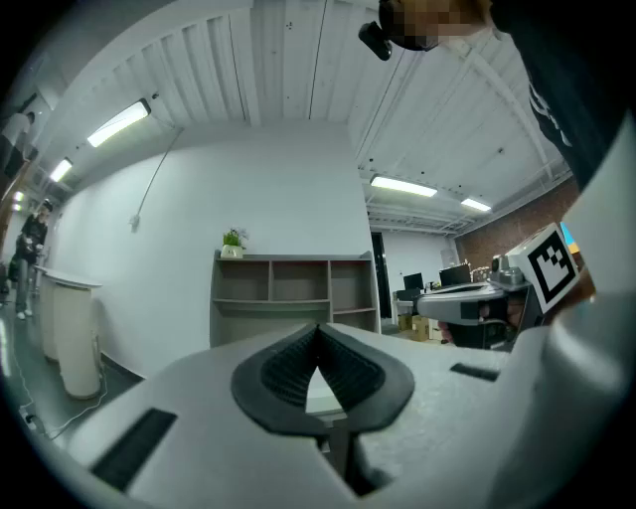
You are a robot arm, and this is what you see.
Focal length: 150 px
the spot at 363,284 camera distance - 911 millimeters
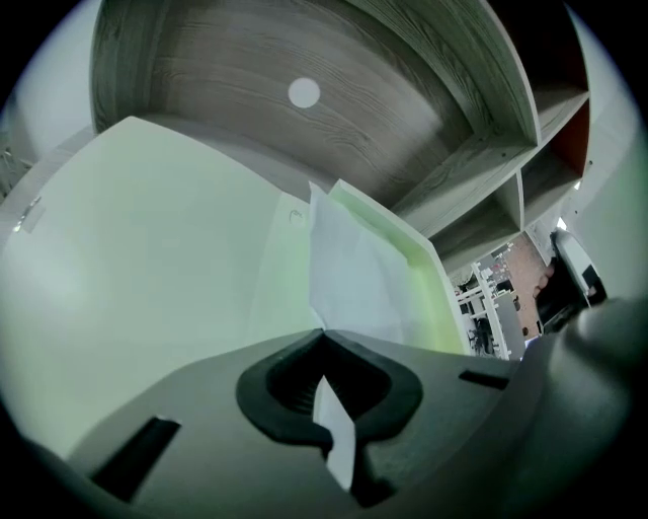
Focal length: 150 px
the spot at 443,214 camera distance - 235 millimeters
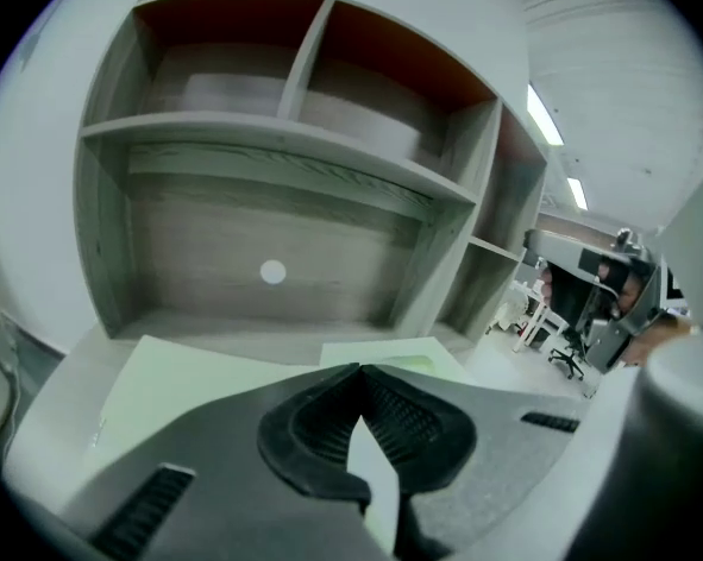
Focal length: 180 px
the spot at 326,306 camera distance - 405 millimeters
